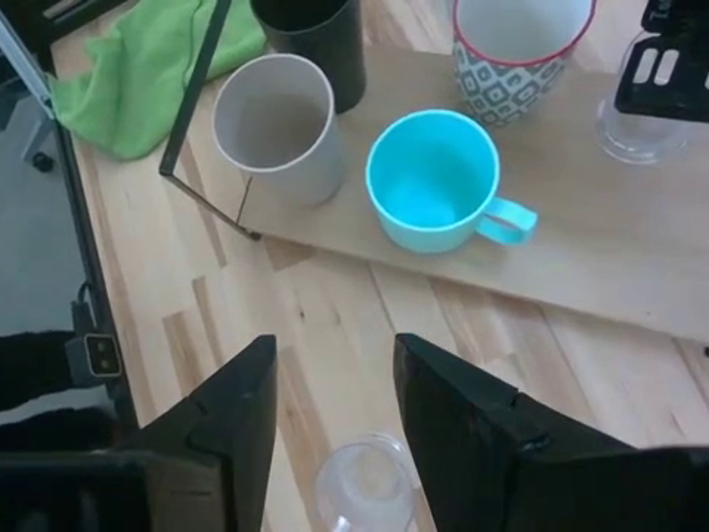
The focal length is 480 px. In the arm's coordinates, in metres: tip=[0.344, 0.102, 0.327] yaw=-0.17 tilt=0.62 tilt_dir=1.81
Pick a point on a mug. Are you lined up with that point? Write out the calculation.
Mug: at (634, 136)
Where the gripper would land if lowered straight down: (404, 365)
Gap right in the picture ≈ 0.187 m
Gap up in the picture ≈ 0.176 m
Picture right, in the arm's axes = (cos(yaw), sin(yaw)) = (cos(-0.17), sin(-0.17)) = (0.986, -0.169)
Picture up, in the arm's axes = (-sin(yaw), cos(yaw)) = (0.169, 0.986)
Move = gap right * picture right + gap up * picture up = 0.187 * (0.986, -0.169) + 0.176 * (0.169, 0.986) = (0.214, 0.142) m
New position = tip + move = (0.344, 0.102) + (0.214, 0.142) = (0.558, 0.244) m
Distance to move = sqrt(0.214^2 + 0.142^2) = 0.257 m
Lined up (within 0.02 m)? 0.257 >= 0.02, so no
